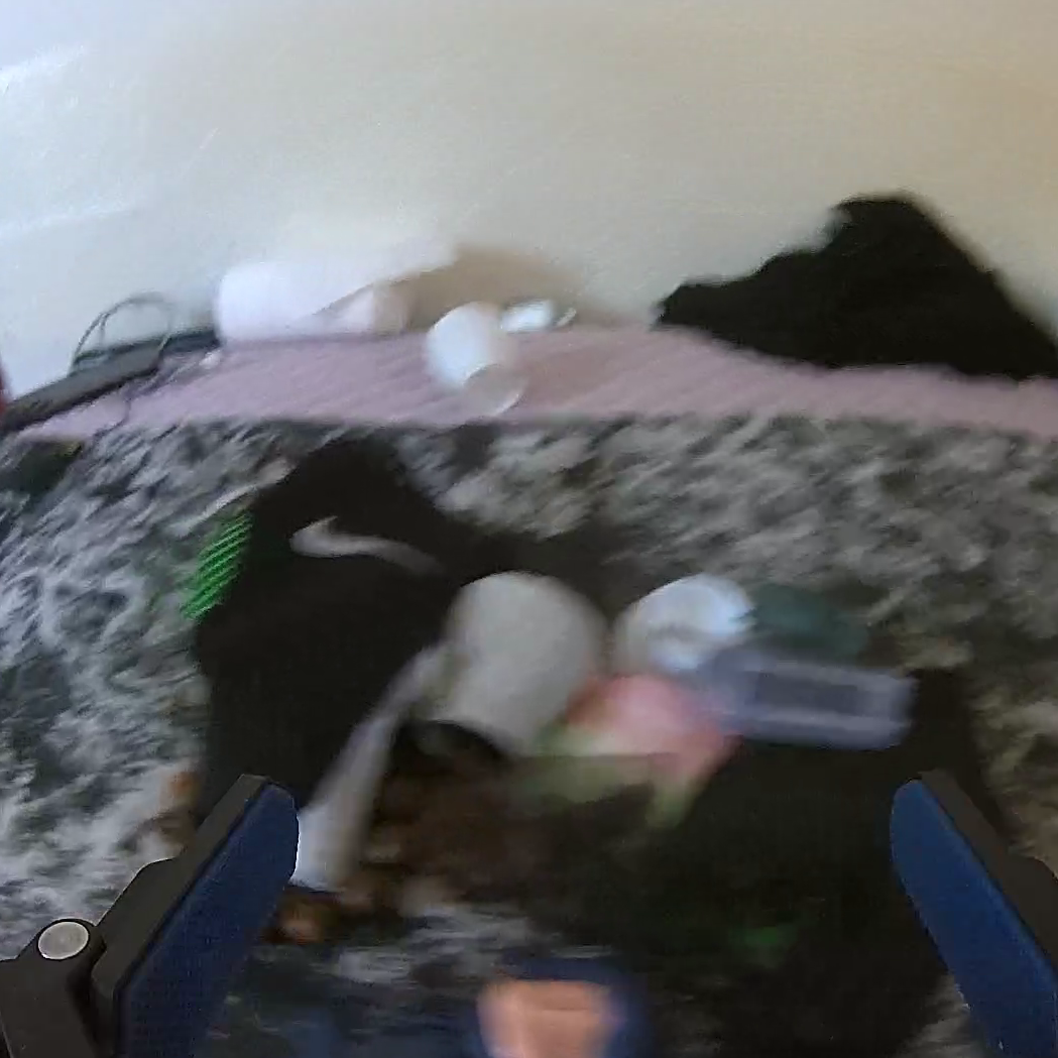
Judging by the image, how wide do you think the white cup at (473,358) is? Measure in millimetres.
roughly 56mm
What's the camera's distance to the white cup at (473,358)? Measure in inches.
roughly 17.2in
